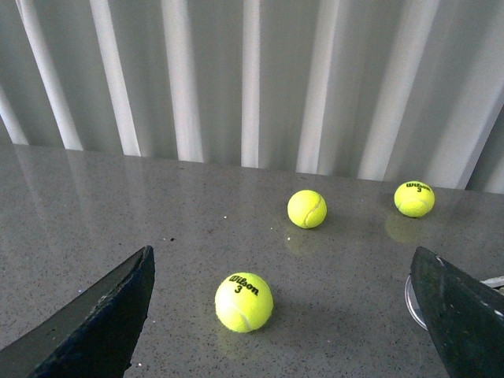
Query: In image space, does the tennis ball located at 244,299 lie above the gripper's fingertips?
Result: No.
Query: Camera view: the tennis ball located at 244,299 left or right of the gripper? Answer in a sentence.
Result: To bring the tool in line with the tennis ball located at 244,299, nudge it left.
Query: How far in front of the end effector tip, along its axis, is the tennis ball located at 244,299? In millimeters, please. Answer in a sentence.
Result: To be level with the tennis ball located at 244,299, the gripper must still advance 163 millimeters.
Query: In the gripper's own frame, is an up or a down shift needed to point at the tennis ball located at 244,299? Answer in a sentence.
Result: In gripper coordinates, pointing straight at the tennis ball located at 244,299 requires the gripper to move down.
